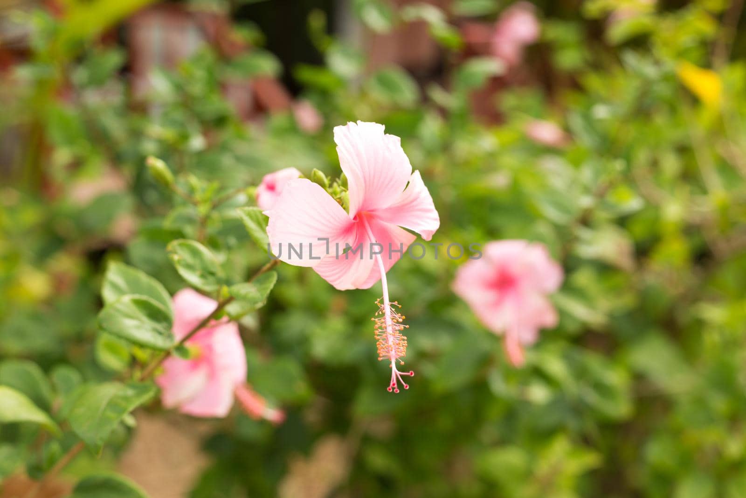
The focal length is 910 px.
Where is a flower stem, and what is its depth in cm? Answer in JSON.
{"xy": [142, 378], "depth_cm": 46.0}
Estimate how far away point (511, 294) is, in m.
0.659
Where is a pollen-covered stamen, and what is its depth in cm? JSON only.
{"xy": [389, 328], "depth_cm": 41.7}
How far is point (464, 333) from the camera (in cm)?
68.9
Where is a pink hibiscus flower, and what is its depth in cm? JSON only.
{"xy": [361, 226], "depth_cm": 41.5}
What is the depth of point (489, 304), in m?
0.652
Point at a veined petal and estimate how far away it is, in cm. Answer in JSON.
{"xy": [371, 165], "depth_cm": 39.4}
